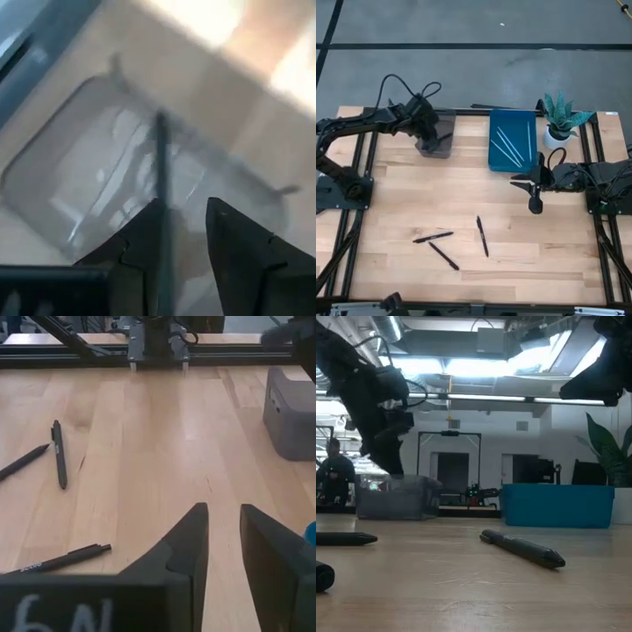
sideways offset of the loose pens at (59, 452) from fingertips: left by 202 mm
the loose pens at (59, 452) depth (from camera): 387 mm
